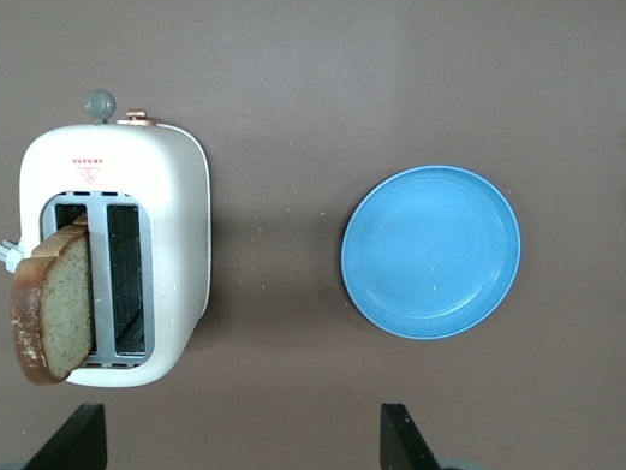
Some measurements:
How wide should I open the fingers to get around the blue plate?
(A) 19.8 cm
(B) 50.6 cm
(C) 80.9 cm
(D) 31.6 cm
A
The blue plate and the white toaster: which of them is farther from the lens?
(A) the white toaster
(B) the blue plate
B
